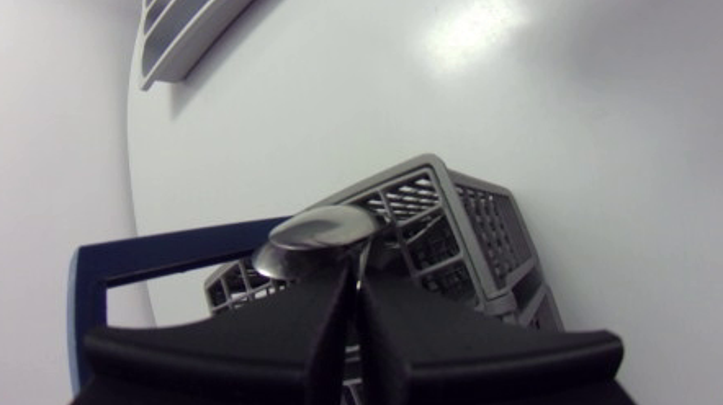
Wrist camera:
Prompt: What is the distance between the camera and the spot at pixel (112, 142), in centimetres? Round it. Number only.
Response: 56

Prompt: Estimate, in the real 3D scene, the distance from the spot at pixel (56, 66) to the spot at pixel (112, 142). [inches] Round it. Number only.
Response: 8

